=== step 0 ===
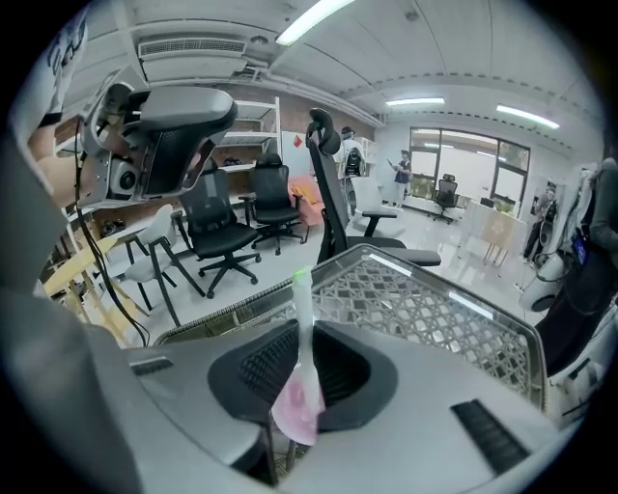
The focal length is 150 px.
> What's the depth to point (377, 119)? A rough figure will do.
9 feet
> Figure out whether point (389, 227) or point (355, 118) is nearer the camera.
point (389, 227)
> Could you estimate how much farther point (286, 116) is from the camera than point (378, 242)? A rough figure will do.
4 feet
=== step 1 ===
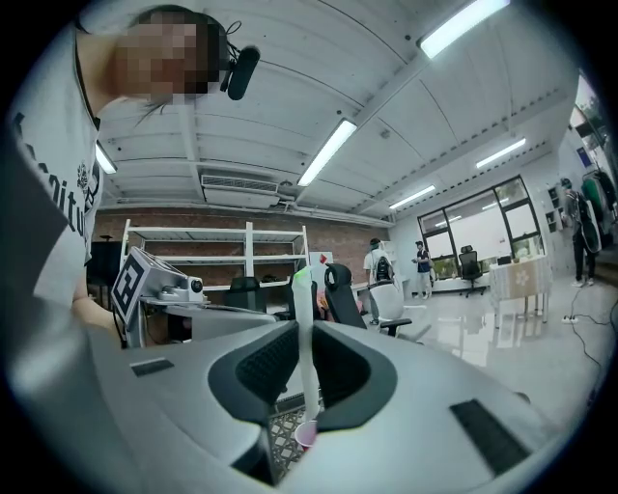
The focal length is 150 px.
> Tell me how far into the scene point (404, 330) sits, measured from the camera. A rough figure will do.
4 feet
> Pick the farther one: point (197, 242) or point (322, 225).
point (322, 225)
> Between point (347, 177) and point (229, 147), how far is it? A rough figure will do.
7 feet
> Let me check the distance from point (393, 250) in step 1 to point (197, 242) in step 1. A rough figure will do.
16 feet
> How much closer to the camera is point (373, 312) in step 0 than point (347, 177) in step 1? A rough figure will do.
7 feet
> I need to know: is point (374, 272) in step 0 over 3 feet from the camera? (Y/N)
N
